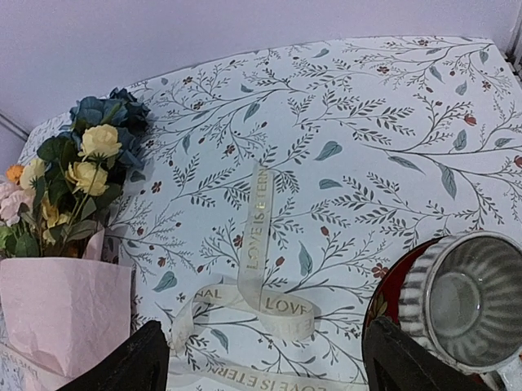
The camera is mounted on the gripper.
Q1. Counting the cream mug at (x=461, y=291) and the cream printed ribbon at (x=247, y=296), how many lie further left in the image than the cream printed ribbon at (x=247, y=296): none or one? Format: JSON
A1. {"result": "none"}

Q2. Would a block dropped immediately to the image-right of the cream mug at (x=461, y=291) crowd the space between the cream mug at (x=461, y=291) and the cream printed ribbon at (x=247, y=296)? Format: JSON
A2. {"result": "no"}

